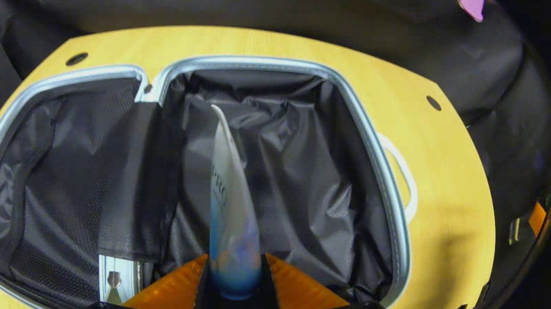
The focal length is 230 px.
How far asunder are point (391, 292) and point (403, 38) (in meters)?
0.643

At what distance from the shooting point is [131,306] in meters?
0.056

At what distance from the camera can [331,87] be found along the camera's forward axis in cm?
26.9

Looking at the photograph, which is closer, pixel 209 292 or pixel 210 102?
pixel 209 292

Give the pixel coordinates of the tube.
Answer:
(231, 211)

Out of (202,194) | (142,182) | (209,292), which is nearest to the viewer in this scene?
(209,292)

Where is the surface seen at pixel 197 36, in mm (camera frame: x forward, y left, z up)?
(388, 153, 289)

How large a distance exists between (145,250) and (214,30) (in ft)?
1.640

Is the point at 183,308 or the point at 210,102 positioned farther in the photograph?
the point at 210,102

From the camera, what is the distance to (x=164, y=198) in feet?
0.546

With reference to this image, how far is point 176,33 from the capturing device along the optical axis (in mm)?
387

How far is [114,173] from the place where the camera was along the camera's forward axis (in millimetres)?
130

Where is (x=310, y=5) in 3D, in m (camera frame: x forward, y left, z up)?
(0.395, -0.096, 0.386)

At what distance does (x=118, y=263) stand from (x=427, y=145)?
502 mm

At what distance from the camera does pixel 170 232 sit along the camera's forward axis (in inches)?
6.65

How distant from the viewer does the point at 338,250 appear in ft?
0.653

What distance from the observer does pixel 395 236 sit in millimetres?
164

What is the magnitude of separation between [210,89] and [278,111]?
0.305ft
